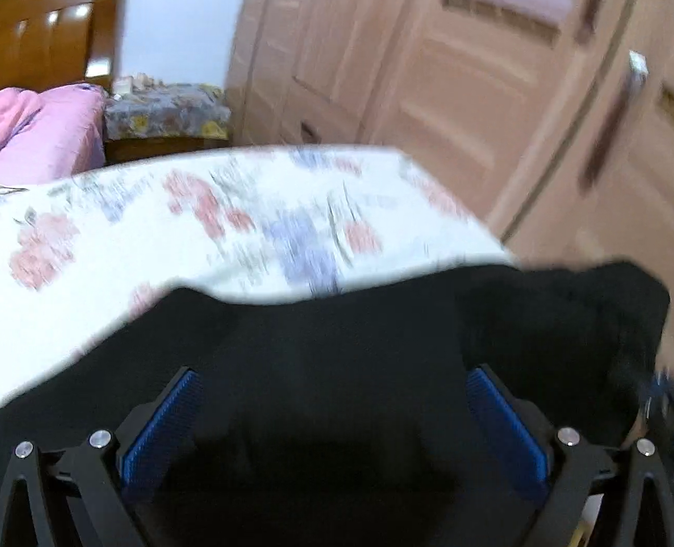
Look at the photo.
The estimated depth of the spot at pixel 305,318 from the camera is twenty-four centimetres.
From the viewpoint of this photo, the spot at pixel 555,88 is thirty-two centimetres away.
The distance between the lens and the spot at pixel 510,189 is forty-three centimetres.
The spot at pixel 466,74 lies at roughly forty-three centimetres from the camera.
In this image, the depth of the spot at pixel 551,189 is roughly thirty-seven centimetres.
